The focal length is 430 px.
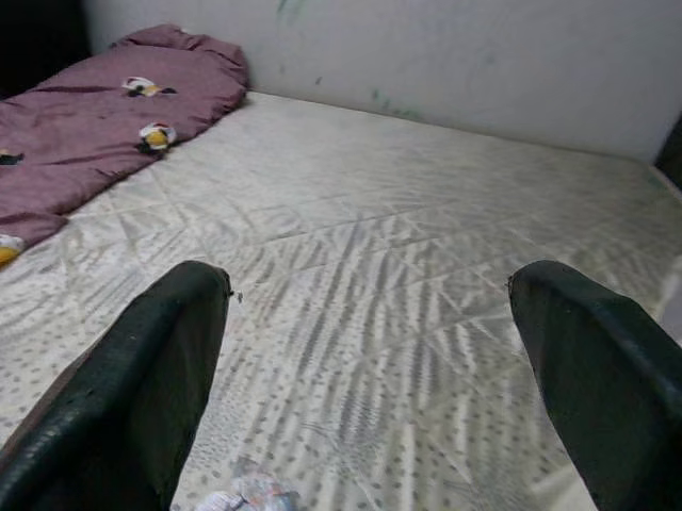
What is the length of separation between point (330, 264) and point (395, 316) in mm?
143

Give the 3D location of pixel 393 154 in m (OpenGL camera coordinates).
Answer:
(0.133, 0.240, -1.081)

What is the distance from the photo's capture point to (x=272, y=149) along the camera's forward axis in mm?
1026

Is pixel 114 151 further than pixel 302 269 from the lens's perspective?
Yes

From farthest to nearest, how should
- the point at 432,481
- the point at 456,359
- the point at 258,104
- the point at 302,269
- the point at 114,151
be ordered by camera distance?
1. the point at 258,104
2. the point at 114,151
3. the point at 302,269
4. the point at 456,359
5. the point at 432,481

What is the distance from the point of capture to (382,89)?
1.305m

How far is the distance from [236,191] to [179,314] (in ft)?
2.676

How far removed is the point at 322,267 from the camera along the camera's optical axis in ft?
2.252

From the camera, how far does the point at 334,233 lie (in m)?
0.769

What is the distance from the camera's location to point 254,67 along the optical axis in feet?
4.427

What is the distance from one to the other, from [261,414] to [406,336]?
219 mm

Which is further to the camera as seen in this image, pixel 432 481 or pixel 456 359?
pixel 456 359

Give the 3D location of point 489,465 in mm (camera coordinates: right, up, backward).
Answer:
(155, -222, -449)

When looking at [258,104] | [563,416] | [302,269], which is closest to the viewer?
[563,416]

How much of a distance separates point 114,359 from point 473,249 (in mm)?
768

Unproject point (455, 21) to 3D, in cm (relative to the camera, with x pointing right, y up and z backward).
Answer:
(31.2, 62.1, -117.0)

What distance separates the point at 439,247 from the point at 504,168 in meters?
0.443

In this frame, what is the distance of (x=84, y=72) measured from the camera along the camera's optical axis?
1146mm

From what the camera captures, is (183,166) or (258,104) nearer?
(183,166)

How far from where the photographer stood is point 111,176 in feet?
2.710

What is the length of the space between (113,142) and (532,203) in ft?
2.962

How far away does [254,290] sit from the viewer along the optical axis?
62.8cm

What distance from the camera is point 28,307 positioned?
22.16 inches
